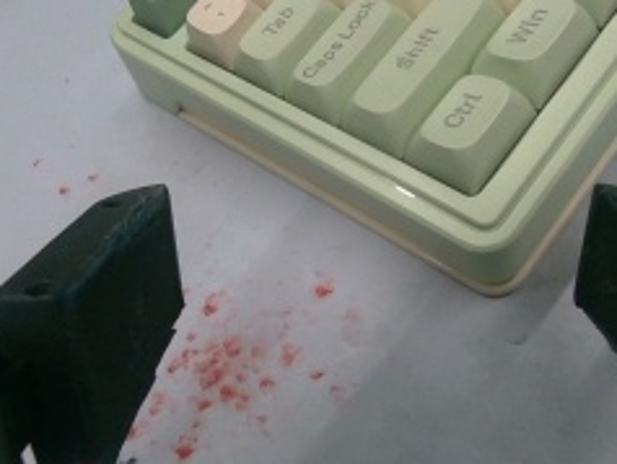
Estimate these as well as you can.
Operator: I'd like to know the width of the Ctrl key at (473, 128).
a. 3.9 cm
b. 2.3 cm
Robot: b
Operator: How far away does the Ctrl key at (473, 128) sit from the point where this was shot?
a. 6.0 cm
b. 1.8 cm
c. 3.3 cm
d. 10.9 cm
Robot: d
